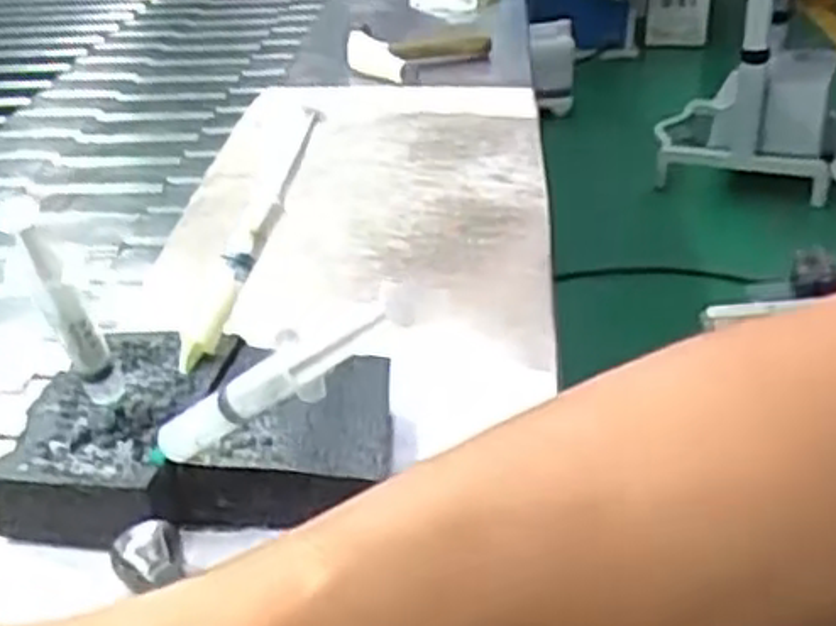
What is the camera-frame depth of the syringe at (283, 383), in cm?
39.9
